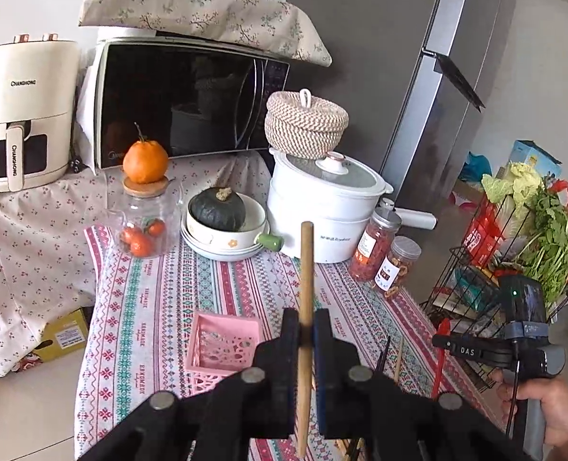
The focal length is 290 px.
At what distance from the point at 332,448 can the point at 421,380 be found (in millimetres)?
193

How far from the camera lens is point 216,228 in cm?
49.7

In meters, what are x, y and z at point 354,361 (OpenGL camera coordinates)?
(0.022, -0.042, -0.086)

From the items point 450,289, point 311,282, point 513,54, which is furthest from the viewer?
point 513,54

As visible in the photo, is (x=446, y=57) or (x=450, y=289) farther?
(x=450, y=289)

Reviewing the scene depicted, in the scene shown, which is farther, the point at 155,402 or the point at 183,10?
the point at 183,10

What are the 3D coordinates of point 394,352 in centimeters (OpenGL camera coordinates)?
(18.0, -20.0, -43.0)

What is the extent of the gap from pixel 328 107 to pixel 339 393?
0.595 meters

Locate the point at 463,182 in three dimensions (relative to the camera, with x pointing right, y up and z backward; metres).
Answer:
(1.624, 0.456, -2.301)

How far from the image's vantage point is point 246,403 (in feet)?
0.220

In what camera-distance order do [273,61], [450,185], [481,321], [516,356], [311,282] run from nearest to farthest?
[311,282], [516,356], [481,321], [273,61], [450,185]

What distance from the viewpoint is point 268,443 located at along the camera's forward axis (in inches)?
10.76

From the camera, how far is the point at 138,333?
35.5 centimetres

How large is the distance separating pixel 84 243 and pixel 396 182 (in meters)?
0.779

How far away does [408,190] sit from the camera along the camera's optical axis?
0.773 metres

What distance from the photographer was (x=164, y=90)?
0.490 meters

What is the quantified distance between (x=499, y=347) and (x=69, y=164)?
2.559ft

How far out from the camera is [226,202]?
0.511 m

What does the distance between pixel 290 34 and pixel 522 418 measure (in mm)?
792

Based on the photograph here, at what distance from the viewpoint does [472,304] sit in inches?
21.20

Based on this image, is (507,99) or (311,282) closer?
(311,282)

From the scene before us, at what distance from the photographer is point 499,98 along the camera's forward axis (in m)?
2.042

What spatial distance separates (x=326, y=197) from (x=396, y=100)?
38.9 cm
